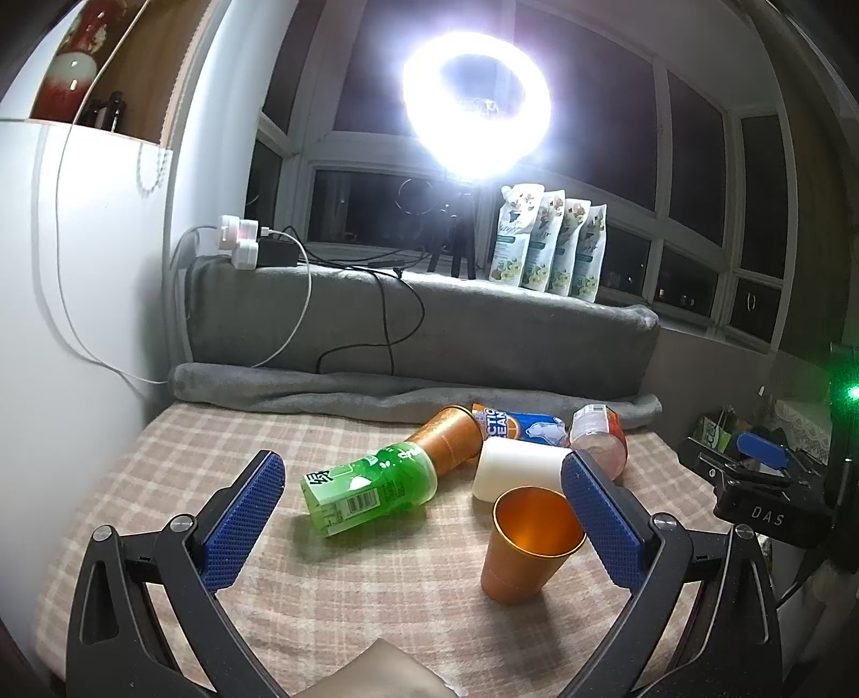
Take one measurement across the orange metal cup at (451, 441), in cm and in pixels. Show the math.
Physical size ~ 6.0 cm
Edge pixels: (432, 418), (466, 459)
Apparent size = sqrt((466 - 432)**2 + (459 - 418)**2) = 53 px
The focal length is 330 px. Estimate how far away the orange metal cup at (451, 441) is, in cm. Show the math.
Distance = focal length * physical size / apparent size = 330 * 6.0 / 53 = 37.4 cm
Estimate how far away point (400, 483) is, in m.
0.28
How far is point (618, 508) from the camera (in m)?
0.07
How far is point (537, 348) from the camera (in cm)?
50.1
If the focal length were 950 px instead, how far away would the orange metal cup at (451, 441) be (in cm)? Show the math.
Distance = focal length * physical size / apparent size = 950 * 6.0 / 53 = 107.5 cm
